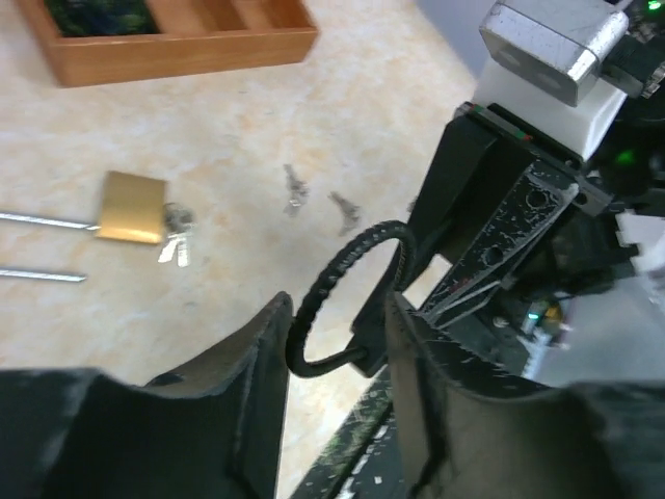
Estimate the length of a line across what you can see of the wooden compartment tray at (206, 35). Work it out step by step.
Physical size ≈ 25.8 cm
Opposite edges: (38, 43), (313, 43)
Size in the image = 313 - 38 = 275 px
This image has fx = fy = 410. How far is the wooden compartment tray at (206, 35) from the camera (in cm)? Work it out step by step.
Depth = focal length * physical size / size in the image = 410 * 25.8 / 275 = 38.5 cm
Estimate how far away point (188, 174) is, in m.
0.364
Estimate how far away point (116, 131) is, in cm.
34.5
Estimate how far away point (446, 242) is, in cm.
22.0
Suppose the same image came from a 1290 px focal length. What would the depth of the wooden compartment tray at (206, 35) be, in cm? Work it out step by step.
Depth = focal length * physical size / size in the image = 1290 * 25.8 / 275 = 121.0 cm
